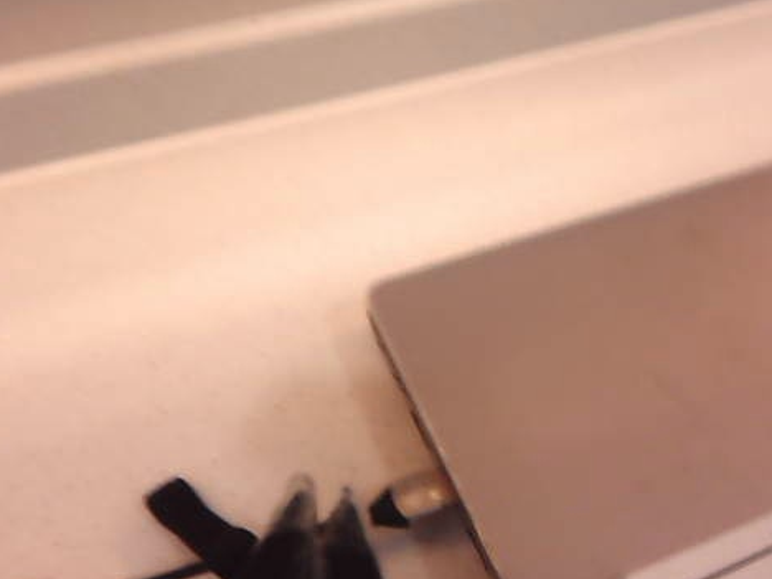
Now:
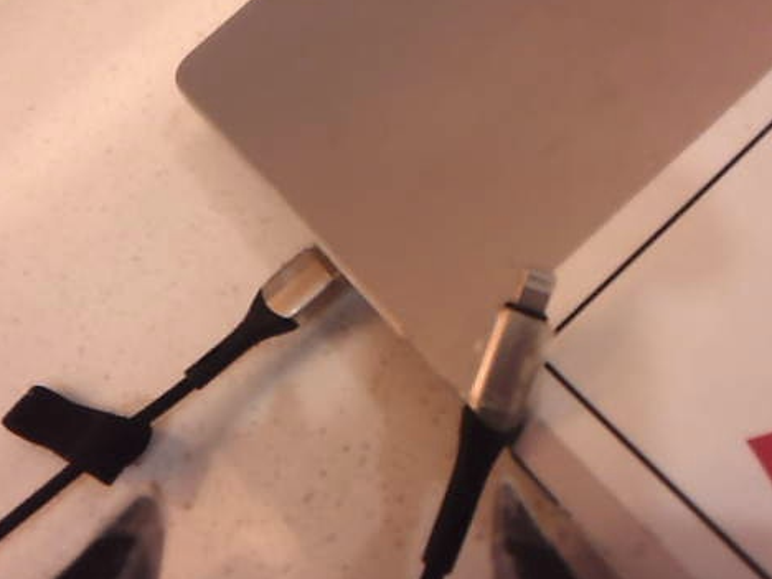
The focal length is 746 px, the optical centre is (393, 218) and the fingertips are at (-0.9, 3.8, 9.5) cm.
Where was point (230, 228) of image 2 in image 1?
[360, 418]
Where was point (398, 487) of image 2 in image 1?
out of view
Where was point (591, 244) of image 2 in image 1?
[653, 571]
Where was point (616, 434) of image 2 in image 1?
out of view
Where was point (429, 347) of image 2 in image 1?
out of view
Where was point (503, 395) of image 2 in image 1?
out of view
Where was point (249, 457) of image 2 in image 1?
out of view
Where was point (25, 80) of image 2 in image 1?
[221, 216]
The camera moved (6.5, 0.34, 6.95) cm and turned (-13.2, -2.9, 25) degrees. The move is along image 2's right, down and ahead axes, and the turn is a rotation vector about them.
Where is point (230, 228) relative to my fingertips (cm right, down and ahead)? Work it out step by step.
Match in image 1: (360, 418)
Lens distortion: small
Without the rotation = (360, 418) rotated by (13.2, 2.9, -25) degrees = (446, 234)
Shift in x = 446 - 230 = 216 px
Pixels from centre = 446 - 393 = 53 px
Depth = (focal length * move right - pixels from centre * move ahead) / shift = (746 * 6.5 - 53 * 6.95) / 216 = (4849 - 368.35) / 216 = 4480.65 / 216 = 20.7 cm
Right of the camera = (x - centre x) * depth / focal length = (230 - 393) * 20.7 / 746 = -4.5 cm
Down from the camera = (y - centre y) * depth / focal length = (228 - 218) * 20.7 / 746 = 0.3 cm
Offset = (right, down, depth) - fingertips = (-4.5, 0.3, 20.7) - (-0.9, 3.8, 9.5) = (-3.6, -3.5, 11.2) cm
Between the fingers? no
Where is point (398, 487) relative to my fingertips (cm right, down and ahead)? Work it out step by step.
Match in image 1: out of view, so can't triangulate
Depth ~ 15.1 cm
Right of the camera = (x - centre x) * depth / focal length = (398 - 393) * 15.1 / 746 = 0.1 cm
Down from the camera = (y - centre y) * depth / focal length = (487 - 218) * 15.1 / 746 = 5.4 cm
Offset = (right, down, depth) - fingertips = (0.1, 5.4, 15.1) - (-0.9, 3.8, 9.5) = (1.0, 1.6, 5.6) cm
Between the fingers? no
